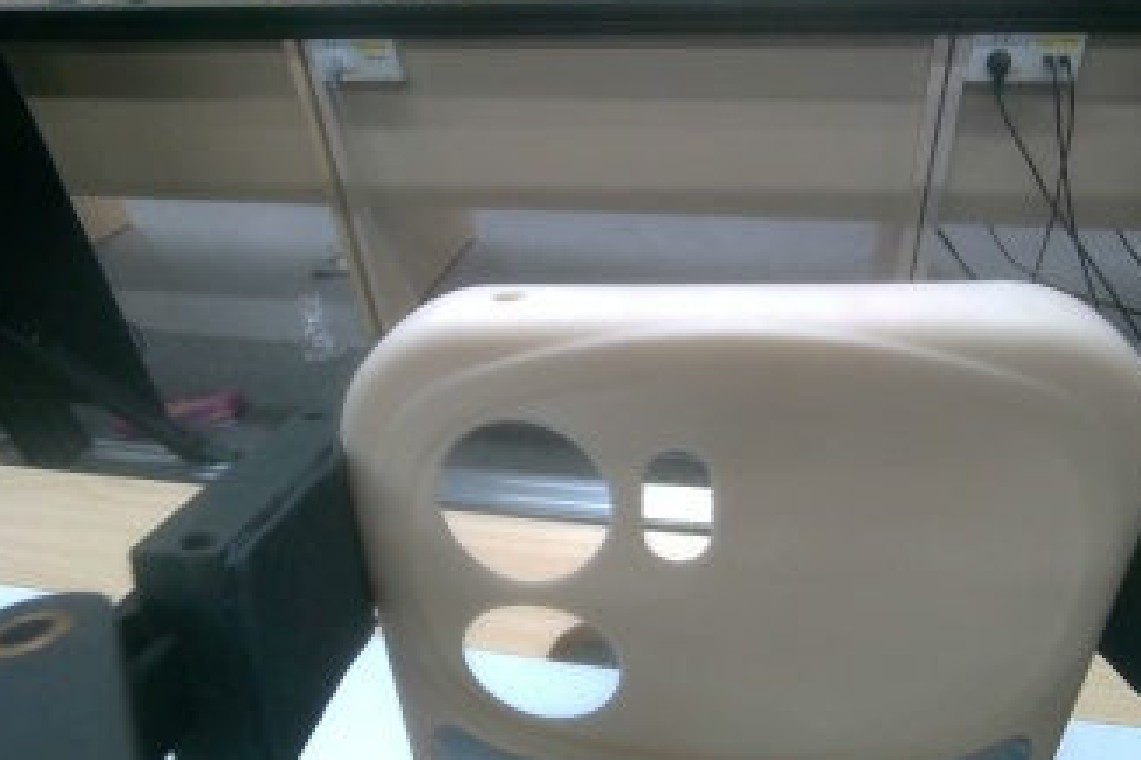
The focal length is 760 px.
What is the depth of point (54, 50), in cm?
153.6
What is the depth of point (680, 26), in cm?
118.4
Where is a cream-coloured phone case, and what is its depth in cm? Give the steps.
Location: (761, 530)
Opposite edges: (365, 537), (1135, 537)
Span in the image = 1135 - 365 = 770 px
Physical span ≈ 7.8 cm
Depth = focal length × physical span / span in the image = 760 × 7.8 / 770 = 7.7 cm
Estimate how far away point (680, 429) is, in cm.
7.2
